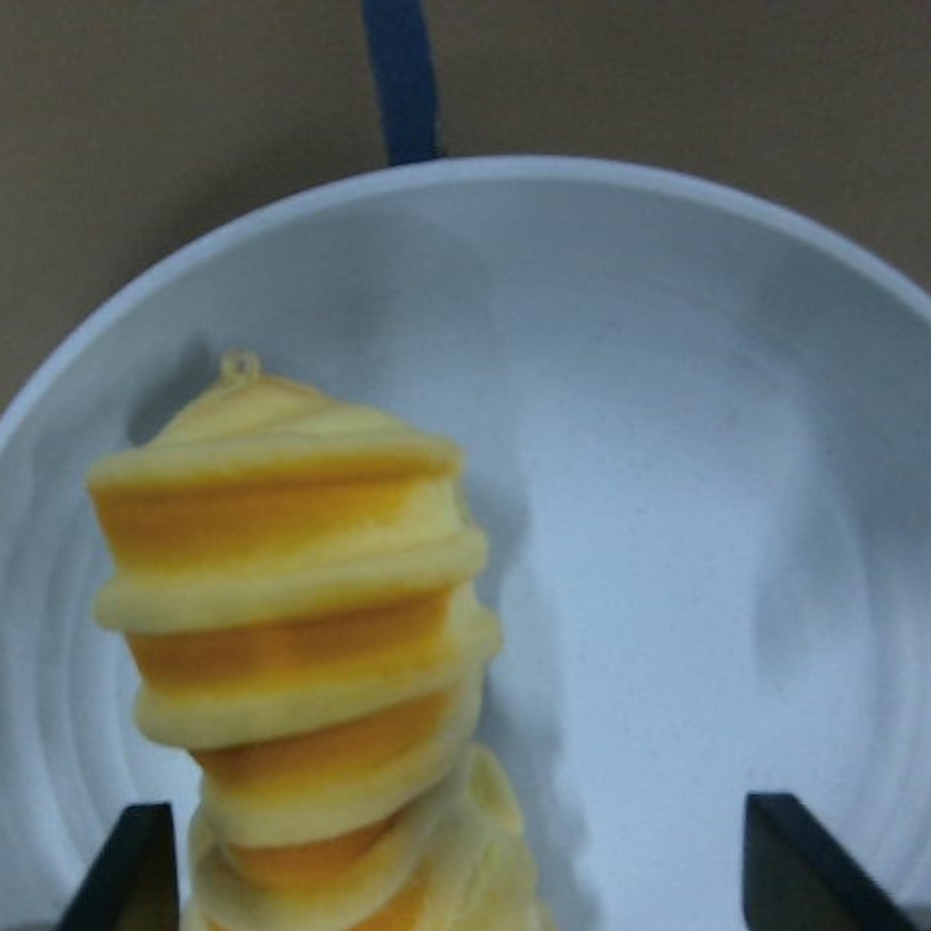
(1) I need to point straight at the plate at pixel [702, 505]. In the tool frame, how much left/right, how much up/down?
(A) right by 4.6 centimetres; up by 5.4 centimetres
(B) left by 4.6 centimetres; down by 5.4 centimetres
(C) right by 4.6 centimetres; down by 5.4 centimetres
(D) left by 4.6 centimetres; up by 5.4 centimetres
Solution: A
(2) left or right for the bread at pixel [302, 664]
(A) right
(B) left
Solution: B
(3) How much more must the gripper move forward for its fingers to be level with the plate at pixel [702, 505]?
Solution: 1.4 centimetres.
